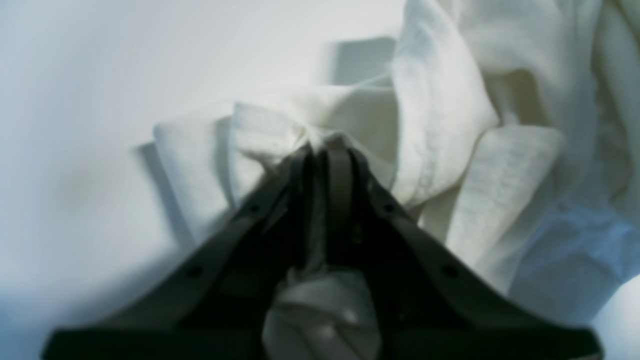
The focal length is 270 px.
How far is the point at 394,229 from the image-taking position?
0.243ft

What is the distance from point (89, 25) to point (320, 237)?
0.525ft

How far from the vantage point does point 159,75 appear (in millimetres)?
139

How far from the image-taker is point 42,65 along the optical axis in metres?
0.129

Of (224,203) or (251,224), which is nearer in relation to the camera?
(251,224)

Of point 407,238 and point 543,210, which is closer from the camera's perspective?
point 407,238

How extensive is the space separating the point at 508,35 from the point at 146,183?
0.186 m

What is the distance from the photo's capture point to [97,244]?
0.122m

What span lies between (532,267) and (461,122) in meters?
0.074

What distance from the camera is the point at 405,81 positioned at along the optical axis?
105 mm

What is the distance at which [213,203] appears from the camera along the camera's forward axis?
0.105m

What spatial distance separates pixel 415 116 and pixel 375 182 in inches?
1.33

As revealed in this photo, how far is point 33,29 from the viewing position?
5.13 inches

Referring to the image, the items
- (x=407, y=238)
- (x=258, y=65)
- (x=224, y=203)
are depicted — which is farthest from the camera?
(x=258, y=65)

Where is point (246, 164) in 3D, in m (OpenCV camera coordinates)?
(-0.030, -0.007, 0.104)

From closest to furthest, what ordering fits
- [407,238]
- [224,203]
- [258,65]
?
[407,238]
[224,203]
[258,65]

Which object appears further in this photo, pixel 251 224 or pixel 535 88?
pixel 535 88

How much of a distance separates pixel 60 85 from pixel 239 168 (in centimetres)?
10.8

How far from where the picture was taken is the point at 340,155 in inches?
3.72

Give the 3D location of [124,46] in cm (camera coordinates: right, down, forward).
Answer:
(-10.3, -7.0, 13.8)

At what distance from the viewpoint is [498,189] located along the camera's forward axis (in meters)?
0.107

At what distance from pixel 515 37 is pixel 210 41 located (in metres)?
0.153

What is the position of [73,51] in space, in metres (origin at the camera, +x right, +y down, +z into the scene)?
(-0.126, -0.065, 0.133)
